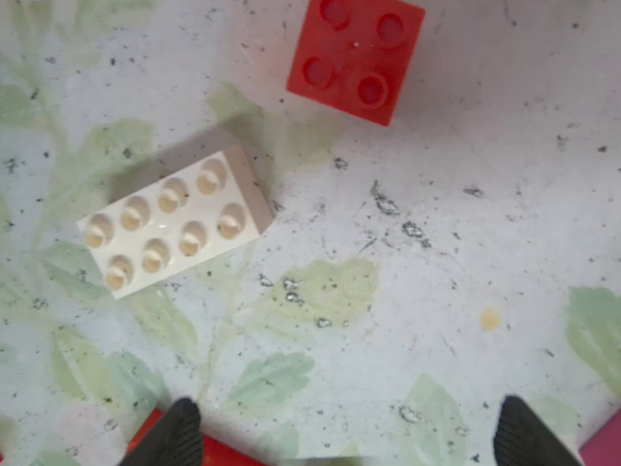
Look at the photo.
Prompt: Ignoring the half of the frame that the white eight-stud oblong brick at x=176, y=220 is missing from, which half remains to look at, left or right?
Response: left

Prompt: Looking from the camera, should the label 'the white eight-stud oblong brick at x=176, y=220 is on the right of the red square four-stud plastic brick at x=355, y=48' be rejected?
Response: yes

